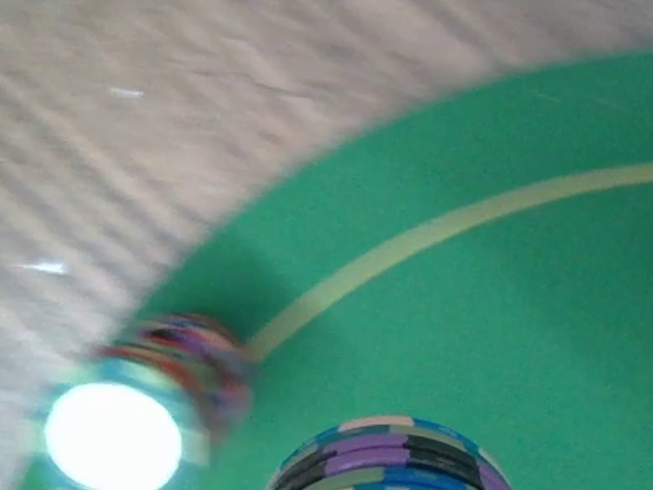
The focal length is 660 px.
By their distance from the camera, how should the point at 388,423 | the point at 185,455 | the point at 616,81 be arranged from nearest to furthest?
the point at 388,423, the point at 185,455, the point at 616,81

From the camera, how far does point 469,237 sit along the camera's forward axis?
195 mm

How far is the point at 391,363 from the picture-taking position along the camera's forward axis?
0.197 m

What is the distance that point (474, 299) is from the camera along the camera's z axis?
19.5 centimetres

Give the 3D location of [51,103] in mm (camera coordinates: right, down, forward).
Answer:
(-81, -42, 205)

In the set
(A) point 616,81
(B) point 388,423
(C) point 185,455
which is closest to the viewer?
(B) point 388,423

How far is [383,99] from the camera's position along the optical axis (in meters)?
0.198

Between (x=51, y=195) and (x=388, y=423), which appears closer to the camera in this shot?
(x=388, y=423)

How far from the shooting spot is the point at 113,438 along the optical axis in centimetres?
15.3

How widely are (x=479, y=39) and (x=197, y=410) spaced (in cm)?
13.2

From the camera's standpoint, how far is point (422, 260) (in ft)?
0.642

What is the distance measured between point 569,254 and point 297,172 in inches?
3.36

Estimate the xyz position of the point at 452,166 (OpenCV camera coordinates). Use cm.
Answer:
(3.8, -2.3, 19.5)

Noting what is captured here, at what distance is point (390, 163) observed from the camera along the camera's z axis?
0.196m

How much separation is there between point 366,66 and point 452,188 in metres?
0.044

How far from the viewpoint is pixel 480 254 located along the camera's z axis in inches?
7.66

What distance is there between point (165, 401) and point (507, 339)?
0.102 m

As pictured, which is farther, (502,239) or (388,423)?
(502,239)

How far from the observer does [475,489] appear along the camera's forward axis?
0.083m

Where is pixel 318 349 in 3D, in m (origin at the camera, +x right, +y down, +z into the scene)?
(-0.002, 0.032, 0.198)

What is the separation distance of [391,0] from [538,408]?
0.426 feet

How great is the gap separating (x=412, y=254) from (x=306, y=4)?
0.262 ft
